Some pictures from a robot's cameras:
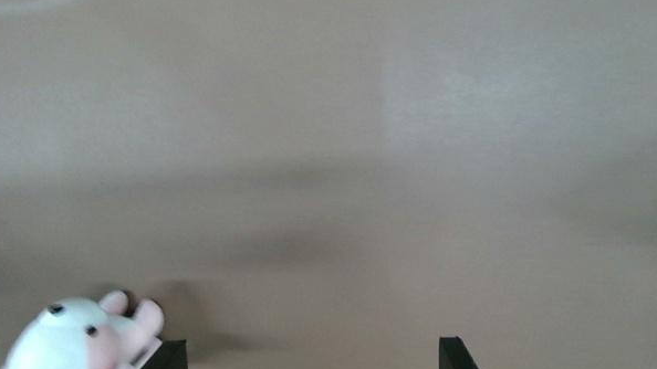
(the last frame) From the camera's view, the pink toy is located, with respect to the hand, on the left.
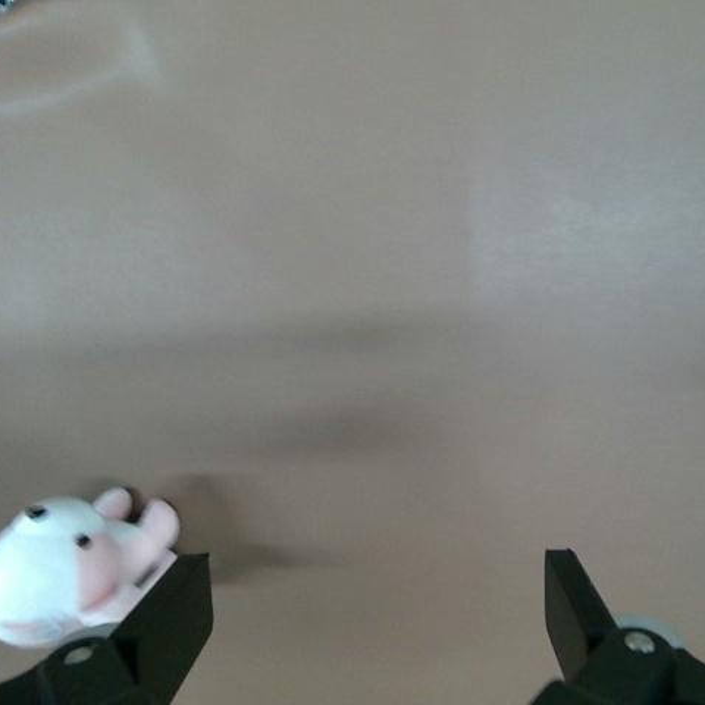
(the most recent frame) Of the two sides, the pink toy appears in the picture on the left.
